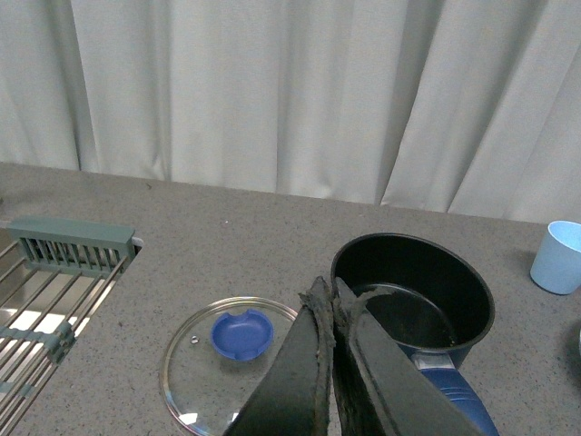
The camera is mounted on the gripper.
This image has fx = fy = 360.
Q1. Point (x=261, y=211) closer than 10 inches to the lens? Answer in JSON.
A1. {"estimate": false}

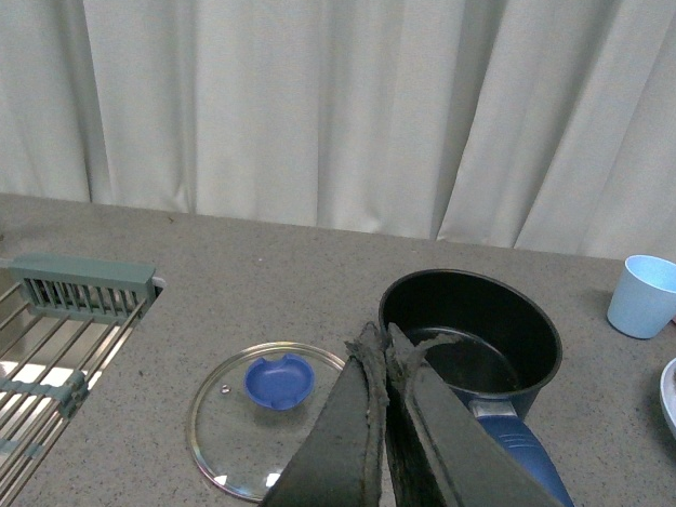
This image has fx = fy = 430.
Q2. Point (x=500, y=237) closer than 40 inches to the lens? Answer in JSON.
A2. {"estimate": true}

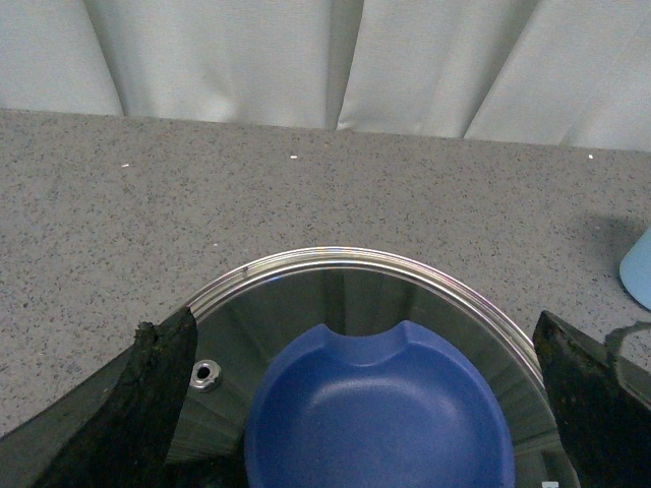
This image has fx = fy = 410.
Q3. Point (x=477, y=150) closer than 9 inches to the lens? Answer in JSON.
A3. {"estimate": false}

